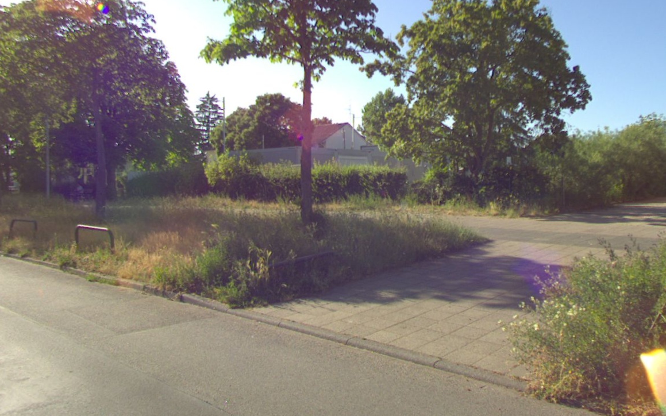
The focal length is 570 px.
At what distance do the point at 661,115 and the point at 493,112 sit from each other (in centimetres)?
1718

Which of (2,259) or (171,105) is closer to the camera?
(2,259)

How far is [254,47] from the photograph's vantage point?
927cm

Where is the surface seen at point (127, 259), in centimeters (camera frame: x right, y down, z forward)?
(-366, 88, 1043)

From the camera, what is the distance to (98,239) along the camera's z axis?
12.0m

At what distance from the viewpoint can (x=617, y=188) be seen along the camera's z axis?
17.2m

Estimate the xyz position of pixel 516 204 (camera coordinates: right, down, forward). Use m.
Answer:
(5.44, -0.11, 16.81)

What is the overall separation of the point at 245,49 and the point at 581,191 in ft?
38.5

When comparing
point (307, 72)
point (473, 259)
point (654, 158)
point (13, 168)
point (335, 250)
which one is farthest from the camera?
point (13, 168)

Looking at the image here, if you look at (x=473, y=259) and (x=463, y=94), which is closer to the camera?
(x=473, y=259)

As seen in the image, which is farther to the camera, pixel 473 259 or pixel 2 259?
pixel 2 259

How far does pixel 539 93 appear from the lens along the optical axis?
50.3 feet

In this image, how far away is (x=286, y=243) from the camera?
953cm

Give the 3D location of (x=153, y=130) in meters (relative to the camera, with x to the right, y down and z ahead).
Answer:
(-12.29, -5.17, 39.45)

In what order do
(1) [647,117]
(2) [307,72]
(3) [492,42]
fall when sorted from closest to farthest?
(2) [307,72]
(3) [492,42]
(1) [647,117]

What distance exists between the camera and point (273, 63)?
34.2 ft

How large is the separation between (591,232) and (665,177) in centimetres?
1247

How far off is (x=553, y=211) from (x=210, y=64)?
420 inches

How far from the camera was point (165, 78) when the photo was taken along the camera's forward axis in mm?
16167

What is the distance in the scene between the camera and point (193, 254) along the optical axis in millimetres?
9536

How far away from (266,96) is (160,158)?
1571 centimetres

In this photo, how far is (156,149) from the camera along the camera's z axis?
38.3m

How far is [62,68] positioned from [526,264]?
11655 mm
